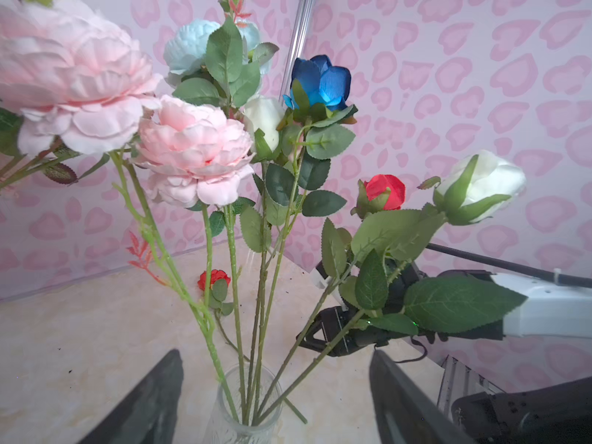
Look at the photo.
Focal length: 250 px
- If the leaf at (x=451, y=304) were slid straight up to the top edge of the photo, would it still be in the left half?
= no
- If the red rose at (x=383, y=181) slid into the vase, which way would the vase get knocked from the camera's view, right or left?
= left
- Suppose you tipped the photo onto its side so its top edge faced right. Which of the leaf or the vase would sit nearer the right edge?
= the leaf
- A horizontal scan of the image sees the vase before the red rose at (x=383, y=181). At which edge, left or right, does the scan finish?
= right
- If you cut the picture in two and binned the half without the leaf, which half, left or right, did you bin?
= left
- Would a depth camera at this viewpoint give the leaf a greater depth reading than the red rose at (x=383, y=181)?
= no
